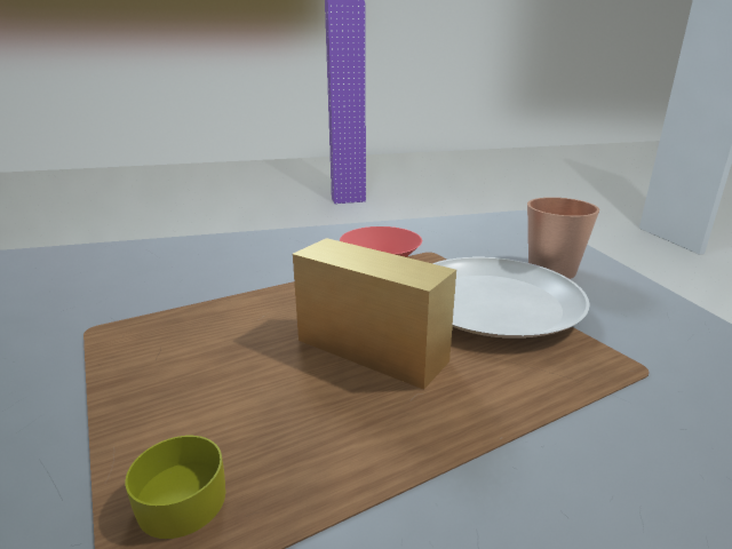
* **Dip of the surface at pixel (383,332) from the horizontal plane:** 90°
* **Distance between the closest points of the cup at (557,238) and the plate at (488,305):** 14 millimeters
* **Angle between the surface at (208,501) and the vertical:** 2°
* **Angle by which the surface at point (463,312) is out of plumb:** 90°
